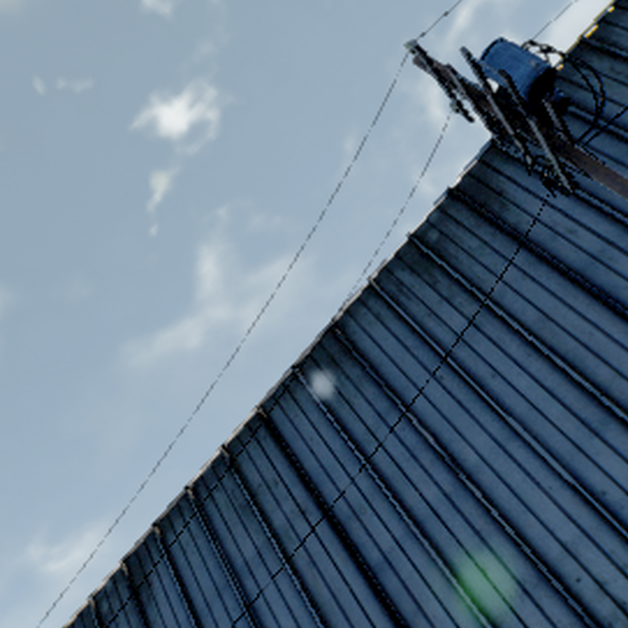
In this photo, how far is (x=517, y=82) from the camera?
9.33 meters

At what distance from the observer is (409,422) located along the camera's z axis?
1645 centimetres

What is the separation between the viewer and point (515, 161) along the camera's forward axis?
1712 centimetres

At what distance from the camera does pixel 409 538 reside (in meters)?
15.6

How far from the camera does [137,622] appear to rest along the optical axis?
62.5 ft

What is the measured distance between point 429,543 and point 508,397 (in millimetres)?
3266

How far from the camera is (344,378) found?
17856 mm

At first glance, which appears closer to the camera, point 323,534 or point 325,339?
point 323,534

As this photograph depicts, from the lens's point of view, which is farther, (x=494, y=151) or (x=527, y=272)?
(x=494, y=151)

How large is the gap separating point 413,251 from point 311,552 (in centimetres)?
725

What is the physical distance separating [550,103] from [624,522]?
26.3 feet

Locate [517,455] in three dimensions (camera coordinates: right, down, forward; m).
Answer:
(3.80, 2.64, 14.84)

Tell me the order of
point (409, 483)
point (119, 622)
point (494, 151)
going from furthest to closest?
point (119, 622) → point (494, 151) → point (409, 483)

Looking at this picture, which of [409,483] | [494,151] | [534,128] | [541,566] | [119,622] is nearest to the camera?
[534,128]

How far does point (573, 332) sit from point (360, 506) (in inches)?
224

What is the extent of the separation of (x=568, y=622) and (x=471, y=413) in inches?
159

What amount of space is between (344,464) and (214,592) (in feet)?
14.9

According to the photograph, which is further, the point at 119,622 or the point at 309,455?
the point at 119,622

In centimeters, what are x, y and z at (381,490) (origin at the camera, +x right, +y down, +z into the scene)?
(136, 369, 1628)

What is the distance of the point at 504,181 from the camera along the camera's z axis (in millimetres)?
17121

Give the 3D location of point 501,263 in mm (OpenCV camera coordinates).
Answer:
(3958, -1141, 16454)

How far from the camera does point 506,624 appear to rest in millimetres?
13940

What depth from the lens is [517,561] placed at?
46.5ft
